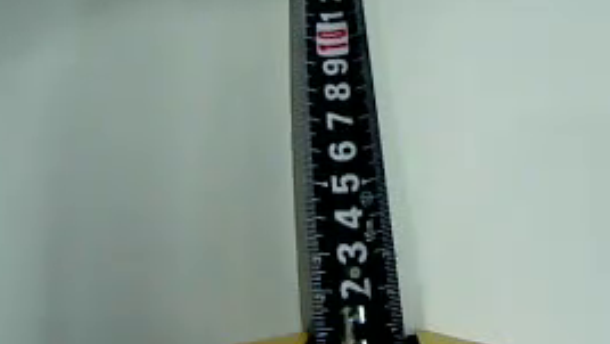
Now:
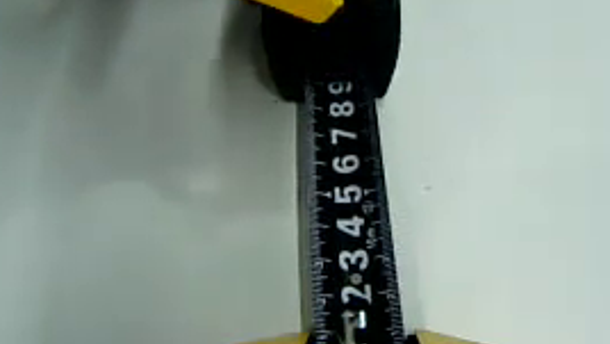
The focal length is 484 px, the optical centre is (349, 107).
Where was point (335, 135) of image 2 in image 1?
out of view
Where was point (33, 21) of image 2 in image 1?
out of view
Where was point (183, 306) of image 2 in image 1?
[195, 89]
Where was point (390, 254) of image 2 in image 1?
[368, 26]
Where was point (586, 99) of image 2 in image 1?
out of view
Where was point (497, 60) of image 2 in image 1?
out of view
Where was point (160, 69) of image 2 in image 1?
out of view
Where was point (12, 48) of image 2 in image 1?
out of view
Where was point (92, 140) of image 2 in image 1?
out of view
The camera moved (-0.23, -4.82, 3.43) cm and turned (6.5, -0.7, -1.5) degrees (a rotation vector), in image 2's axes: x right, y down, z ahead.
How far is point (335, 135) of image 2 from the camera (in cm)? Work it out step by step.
In image 1: out of view, so can't triangulate
Depth ~ 14.6 cm
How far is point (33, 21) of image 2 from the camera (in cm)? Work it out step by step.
In image 1: out of view, so can't triangulate
Depth ~ 20.1 cm
